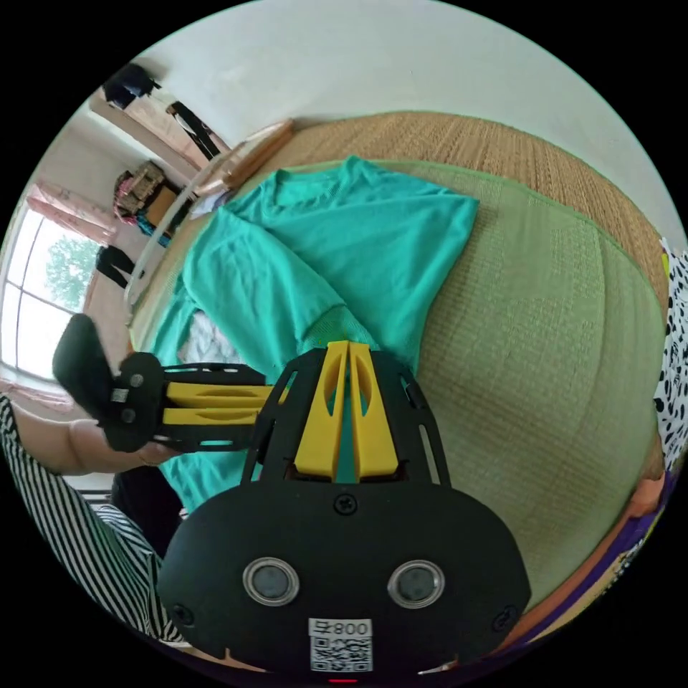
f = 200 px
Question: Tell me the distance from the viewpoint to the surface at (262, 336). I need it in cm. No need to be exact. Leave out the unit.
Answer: 26

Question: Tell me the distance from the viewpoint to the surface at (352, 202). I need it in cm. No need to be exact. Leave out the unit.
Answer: 27

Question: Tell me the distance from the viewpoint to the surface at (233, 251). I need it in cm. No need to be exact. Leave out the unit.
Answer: 35

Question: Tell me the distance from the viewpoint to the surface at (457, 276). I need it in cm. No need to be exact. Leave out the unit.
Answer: 20

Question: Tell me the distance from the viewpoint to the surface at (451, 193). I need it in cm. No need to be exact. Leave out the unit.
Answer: 22

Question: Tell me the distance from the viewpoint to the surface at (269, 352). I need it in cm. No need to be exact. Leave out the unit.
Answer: 25

